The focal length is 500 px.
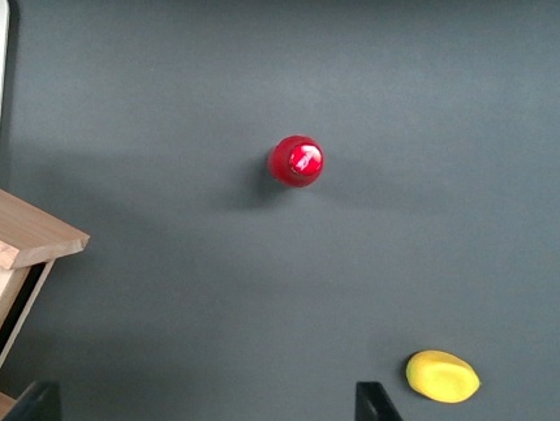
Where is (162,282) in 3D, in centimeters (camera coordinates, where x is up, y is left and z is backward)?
(-8.9, 14.6, -60.9)

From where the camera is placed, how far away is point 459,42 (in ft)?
2.021

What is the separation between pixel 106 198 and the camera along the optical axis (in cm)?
59.6

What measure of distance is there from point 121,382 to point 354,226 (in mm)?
351

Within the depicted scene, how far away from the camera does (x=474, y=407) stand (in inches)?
25.67

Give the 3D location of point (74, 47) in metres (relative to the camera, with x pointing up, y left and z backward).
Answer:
(0.195, 0.245, -0.579)

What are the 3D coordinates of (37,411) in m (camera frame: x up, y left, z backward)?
(-0.051, 0.061, -0.120)

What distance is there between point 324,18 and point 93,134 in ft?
1.012

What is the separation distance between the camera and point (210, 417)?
62.6 cm

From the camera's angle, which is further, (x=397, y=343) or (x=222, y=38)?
(x=397, y=343)

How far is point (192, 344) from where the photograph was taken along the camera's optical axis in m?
0.617

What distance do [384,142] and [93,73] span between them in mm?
359

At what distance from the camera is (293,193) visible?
2.012 feet

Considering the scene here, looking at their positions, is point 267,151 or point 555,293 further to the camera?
point 555,293

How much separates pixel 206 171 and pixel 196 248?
0.095 m

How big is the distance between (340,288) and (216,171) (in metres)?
0.209

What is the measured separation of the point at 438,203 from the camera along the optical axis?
2.062 feet

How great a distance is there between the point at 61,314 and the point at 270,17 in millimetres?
442

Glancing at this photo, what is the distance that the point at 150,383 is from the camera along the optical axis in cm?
61.7

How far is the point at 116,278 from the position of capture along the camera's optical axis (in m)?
0.604

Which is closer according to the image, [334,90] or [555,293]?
[334,90]
